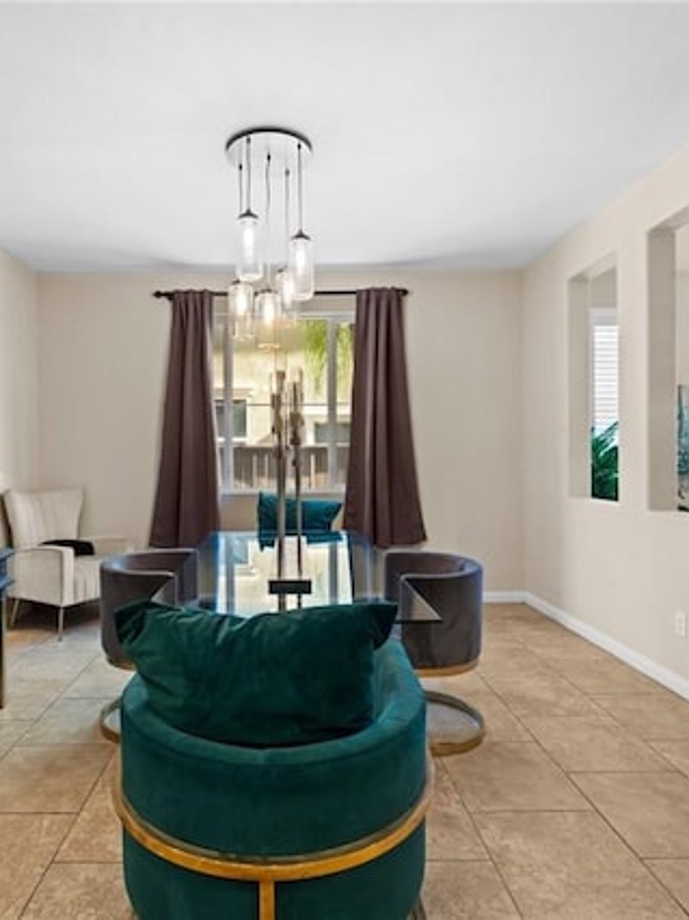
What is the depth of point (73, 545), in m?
4.73
